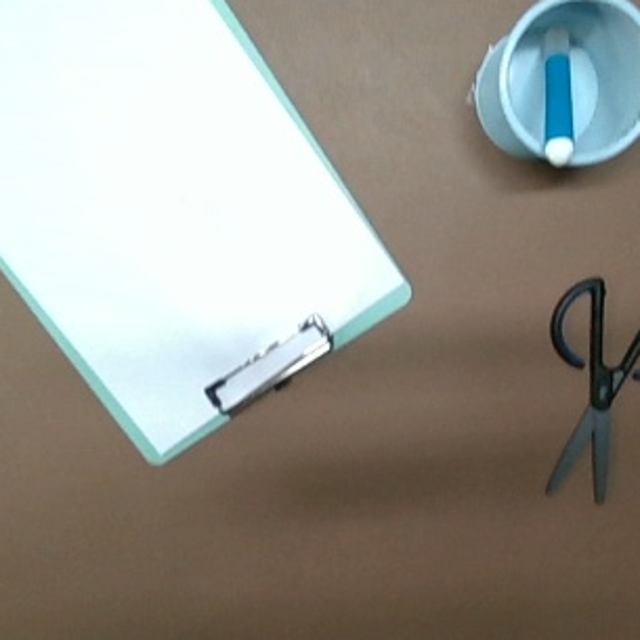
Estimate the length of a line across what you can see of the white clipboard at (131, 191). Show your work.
Physical span: about 22.0 cm
Edges: (11, 280), (278, 83)
Span in pixels = sqrt((278 - 11)^2 + (280 - 83)^2) = 332 px
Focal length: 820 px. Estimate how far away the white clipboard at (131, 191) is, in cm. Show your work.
Distance = focal length * physical span / span in pixels = 820 * 22.0 / 332 = 54.3 cm
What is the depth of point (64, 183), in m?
0.528
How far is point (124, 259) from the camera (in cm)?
54.1
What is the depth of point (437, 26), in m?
0.517
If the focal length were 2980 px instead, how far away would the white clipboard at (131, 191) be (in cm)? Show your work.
Distance = focal length * physical span / span in pixels = 2980 * 22.0 / 332 = 197.5 cm
